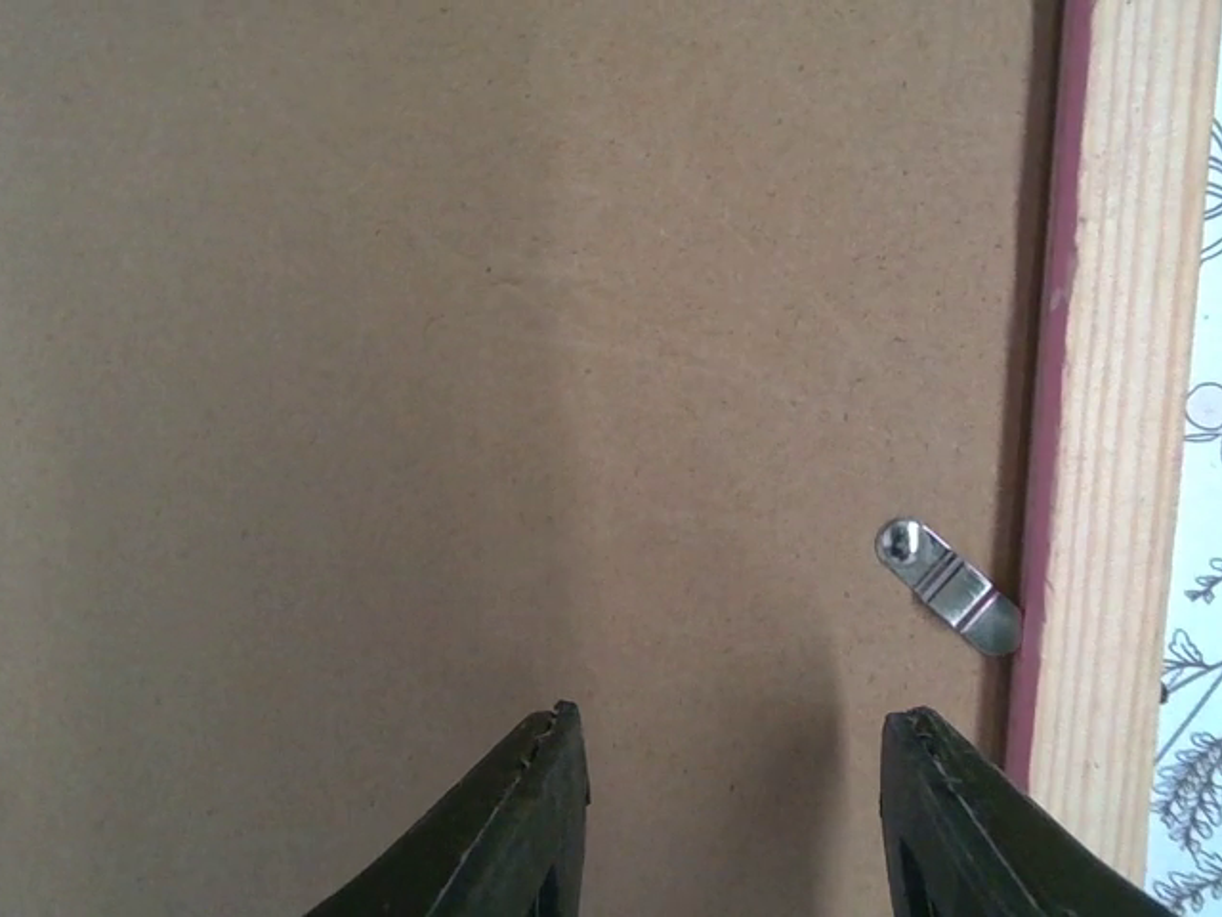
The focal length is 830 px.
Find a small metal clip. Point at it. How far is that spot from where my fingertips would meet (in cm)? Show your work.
Where the fingertips would meet: at (731, 755), depth ≈ 9.5 cm
Small metal clip: at (948, 589), depth ≈ 11.2 cm
Ahead = object depth − fingertip depth = 11.2 − 9.5 = 1.7 cm
Right of the fingertips ≈ 3.0 cm
Down from the fingertips ≈ -1.6 cm
Straight-line distance = √(ahead² + right² + down²) = √(1.7² + 3.0² + (-1.6)²) = 3.8 cm
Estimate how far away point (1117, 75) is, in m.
0.099
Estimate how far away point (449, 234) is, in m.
0.119
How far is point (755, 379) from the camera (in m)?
0.115
